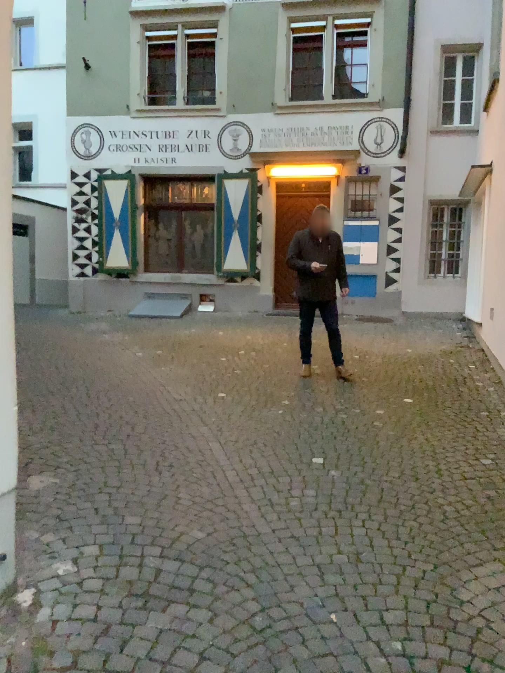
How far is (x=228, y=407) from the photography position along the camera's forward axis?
14.9 feet

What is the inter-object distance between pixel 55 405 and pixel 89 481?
141 cm

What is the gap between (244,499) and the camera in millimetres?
2959

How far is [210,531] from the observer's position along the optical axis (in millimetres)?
2590

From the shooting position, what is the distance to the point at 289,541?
8.35 ft

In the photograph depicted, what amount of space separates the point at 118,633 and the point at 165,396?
9.56 ft

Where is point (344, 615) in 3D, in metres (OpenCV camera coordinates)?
(0.34, 1.05, 2.04)

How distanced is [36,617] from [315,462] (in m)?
1.94

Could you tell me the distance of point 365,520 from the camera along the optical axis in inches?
108

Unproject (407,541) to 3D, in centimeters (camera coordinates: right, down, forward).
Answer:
(71, 97, 254)

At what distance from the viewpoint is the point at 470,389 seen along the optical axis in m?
4.92

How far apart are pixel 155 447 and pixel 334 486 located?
1.18 metres

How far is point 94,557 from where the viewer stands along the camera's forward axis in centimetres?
225

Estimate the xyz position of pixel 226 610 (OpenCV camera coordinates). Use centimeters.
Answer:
(-9, 101, 202)

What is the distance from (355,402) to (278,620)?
2.82 m

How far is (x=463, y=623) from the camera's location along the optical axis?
201 centimetres

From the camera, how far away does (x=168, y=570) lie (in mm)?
2223
